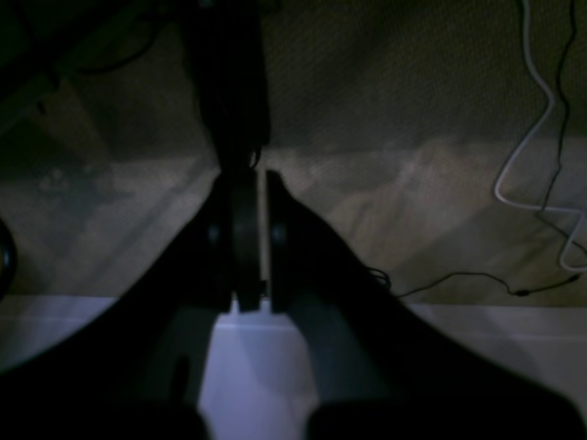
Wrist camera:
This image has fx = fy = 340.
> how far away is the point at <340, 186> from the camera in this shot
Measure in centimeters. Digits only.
77.1
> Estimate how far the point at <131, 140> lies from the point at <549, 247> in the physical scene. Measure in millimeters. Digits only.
1052
